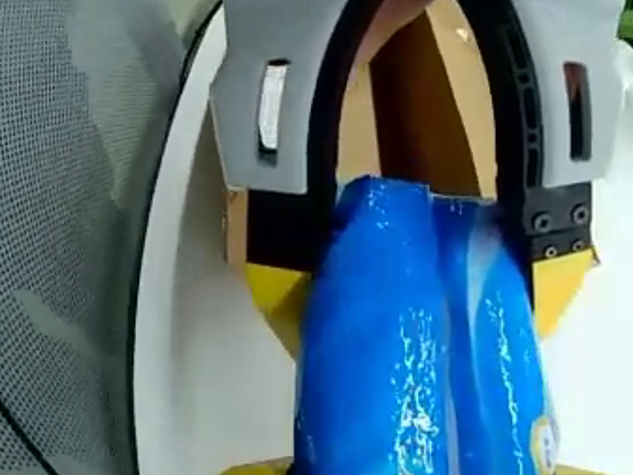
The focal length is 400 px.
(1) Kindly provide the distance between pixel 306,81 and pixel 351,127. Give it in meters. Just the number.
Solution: 0.278
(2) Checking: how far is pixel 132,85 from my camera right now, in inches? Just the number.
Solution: 11.5
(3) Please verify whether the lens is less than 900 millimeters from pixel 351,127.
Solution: yes
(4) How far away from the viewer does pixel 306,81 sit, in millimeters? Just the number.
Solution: 90
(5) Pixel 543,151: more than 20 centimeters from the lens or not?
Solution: no
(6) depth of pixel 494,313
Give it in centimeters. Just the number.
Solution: 9.1
